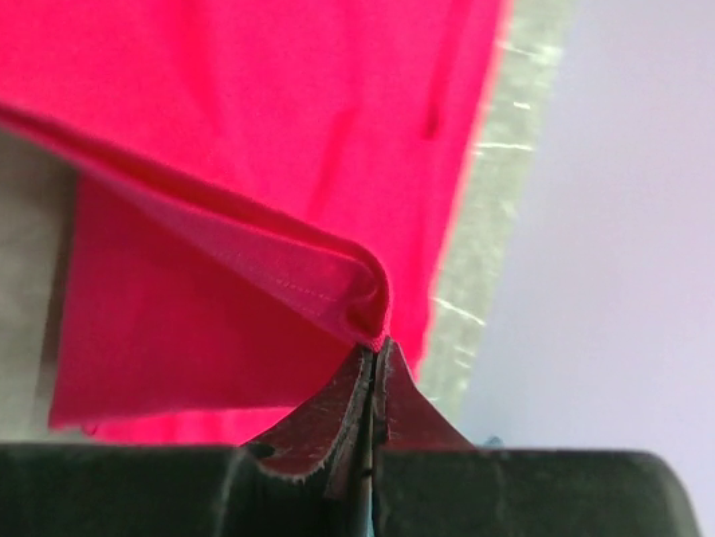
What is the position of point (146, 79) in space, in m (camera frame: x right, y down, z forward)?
(-0.087, -0.078, 0.226)

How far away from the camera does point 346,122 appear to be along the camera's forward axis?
34.6cm

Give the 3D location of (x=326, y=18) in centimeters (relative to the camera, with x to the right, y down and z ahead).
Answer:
(-1.7, -14.2, 30.5)

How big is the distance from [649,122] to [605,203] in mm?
104

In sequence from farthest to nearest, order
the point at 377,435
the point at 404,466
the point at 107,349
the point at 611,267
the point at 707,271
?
the point at 611,267 > the point at 707,271 > the point at 107,349 > the point at 377,435 > the point at 404,466

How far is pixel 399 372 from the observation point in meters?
0.115

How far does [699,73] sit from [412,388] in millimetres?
650

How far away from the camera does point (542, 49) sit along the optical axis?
1.990 ft

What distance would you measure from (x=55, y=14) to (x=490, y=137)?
43.7 centimetres

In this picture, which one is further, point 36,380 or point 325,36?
point 325,36

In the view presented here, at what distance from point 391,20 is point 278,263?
0.261m

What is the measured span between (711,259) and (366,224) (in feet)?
1.414

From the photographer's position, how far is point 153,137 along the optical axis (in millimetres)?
234

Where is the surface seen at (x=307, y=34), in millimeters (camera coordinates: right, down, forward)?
(-27, -129, 298)

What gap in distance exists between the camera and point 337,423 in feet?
0.285

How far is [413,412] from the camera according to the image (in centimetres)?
9.1

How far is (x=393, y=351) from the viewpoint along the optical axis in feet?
0.438

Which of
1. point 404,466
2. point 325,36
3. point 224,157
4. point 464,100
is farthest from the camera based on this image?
point 464,100

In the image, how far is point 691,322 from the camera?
1.895 feet

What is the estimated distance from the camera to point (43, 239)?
0.218 m

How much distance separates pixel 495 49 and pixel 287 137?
26.5cm

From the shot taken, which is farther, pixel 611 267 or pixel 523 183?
pixel 523 183

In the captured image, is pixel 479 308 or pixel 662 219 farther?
pixel 479 308
